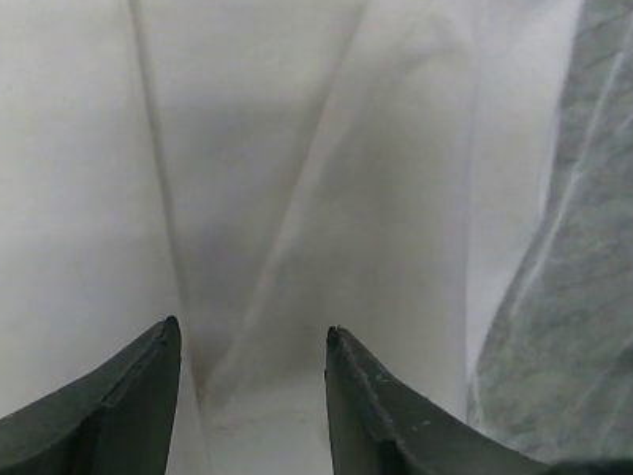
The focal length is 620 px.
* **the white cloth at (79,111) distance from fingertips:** 0.07m
